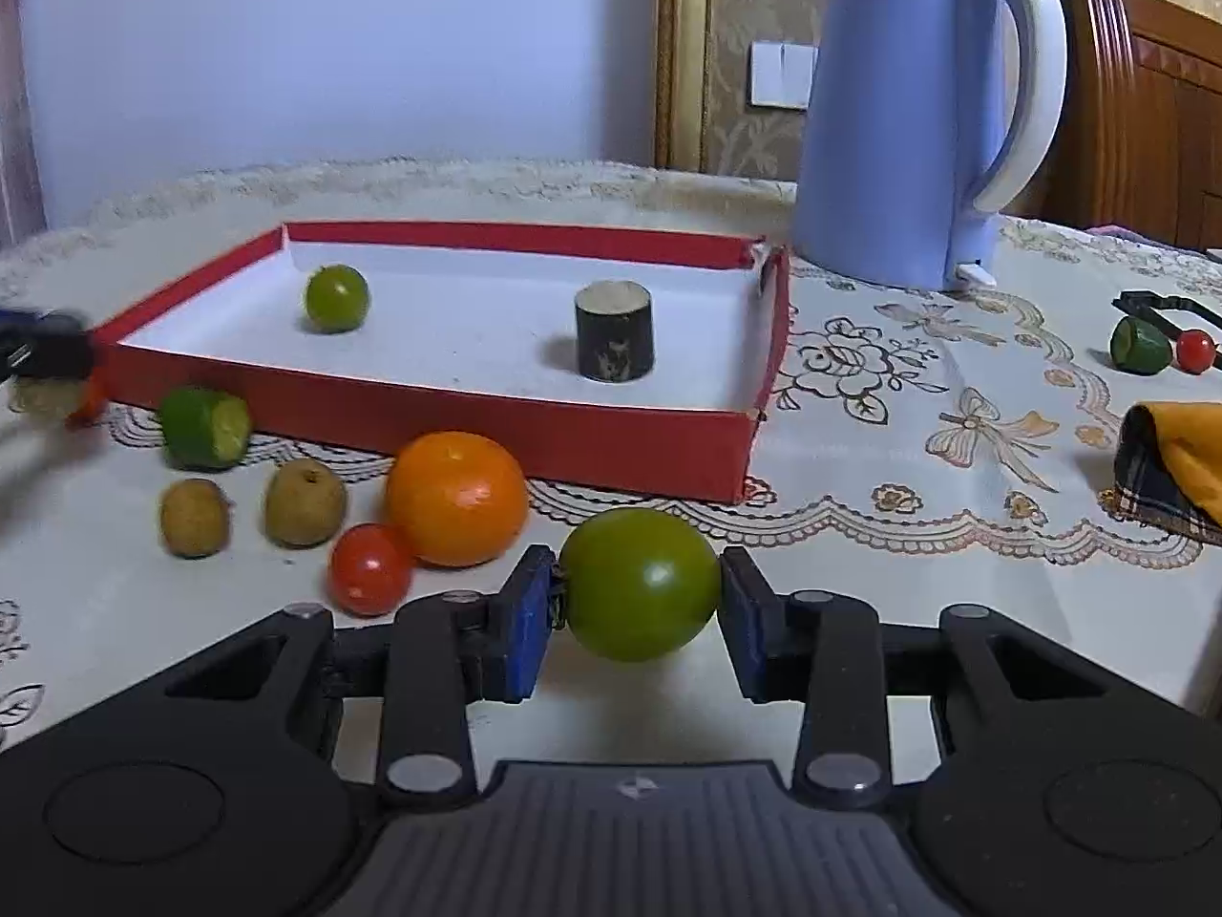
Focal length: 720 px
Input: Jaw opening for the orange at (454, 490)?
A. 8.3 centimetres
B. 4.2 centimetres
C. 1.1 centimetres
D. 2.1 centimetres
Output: B
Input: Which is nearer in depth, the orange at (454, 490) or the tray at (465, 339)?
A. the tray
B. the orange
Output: B
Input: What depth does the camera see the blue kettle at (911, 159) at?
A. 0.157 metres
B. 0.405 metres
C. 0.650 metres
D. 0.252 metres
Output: B
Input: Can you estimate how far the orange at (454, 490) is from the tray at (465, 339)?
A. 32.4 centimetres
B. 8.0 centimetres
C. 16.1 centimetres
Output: C
